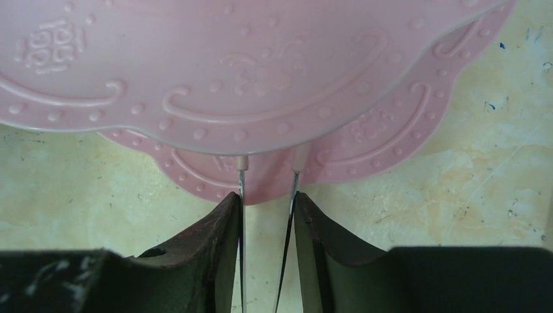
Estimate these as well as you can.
Question: Pixel (357,44) is how far from the camera?
Answer: Roughly 63 millimetres

Question: How far away does pixel (241,163) sit from the point where this was shot?
Answer: Roughly 163 millimetres

Question: Can you see whether pixel (330,15) or pixel (330,173) is farther from the camera?
Answer: Pixel (330,173)

Question: From where this photo was taken, how far away is pixel (103,173)?
Answer: Roughly 192 millimetres

Question: Find out if pixel (402,165) is farther than 320 millimetres from the camera
(Y/N)
Answer: N

Question: Depth estimate for pixel (163,135), please.
Answer: Roughly 64 millimetres

Question: Can you estimate how far pixel (163,135) is from pixel (103,173)?
Answer: Roughly 159 millimetres

